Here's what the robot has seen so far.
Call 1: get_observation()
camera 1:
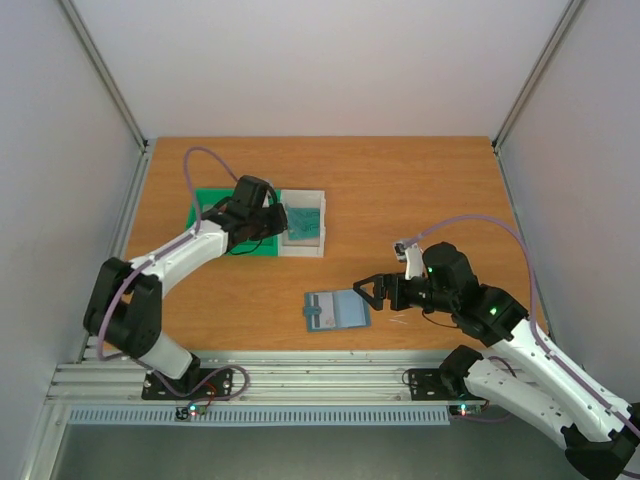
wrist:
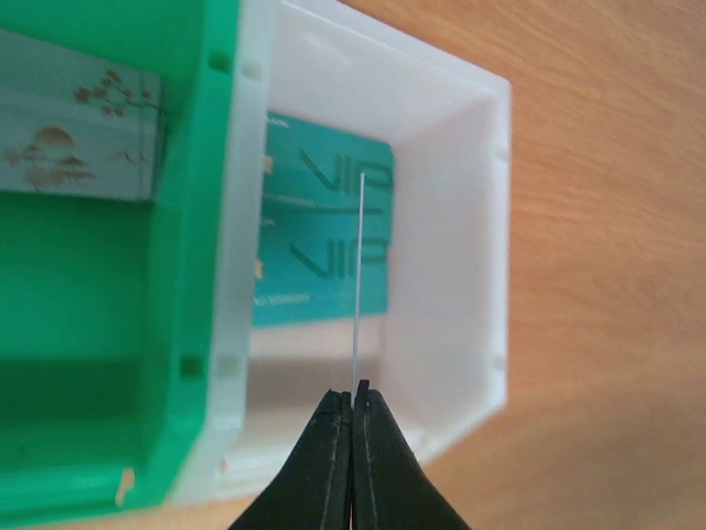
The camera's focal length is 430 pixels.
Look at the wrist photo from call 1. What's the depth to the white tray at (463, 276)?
19.2 cm

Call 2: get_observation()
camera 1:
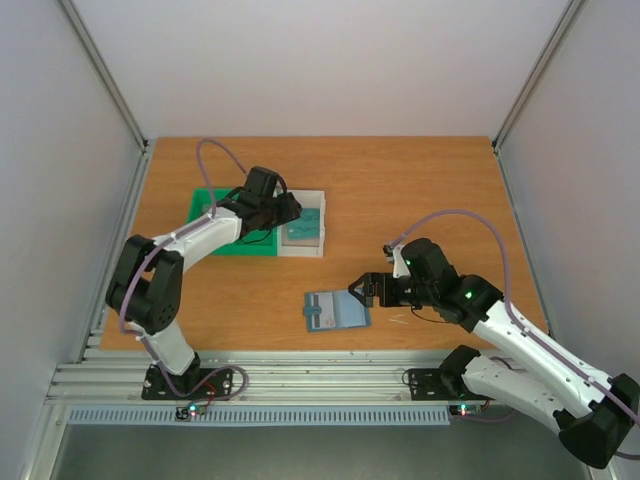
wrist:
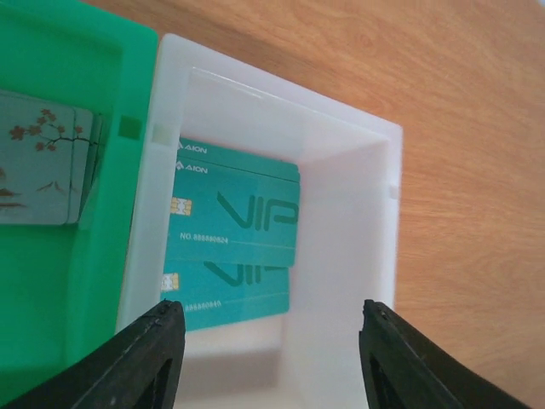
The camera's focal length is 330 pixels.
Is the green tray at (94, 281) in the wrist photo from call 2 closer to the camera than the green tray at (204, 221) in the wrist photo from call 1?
yes

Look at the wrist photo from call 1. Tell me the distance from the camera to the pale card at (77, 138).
16.2 cm

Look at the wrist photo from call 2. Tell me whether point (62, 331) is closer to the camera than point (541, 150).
yes

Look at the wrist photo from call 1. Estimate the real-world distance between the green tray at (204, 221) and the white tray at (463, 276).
11.8 cm

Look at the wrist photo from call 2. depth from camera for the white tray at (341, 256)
18.0 cm

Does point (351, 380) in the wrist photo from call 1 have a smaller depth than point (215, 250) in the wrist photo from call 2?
no

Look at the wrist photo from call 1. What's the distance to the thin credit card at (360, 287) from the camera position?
22.5 cm

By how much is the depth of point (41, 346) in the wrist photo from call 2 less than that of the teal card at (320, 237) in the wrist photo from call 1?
6.6 cm

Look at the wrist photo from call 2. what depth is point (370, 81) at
27.3 cm

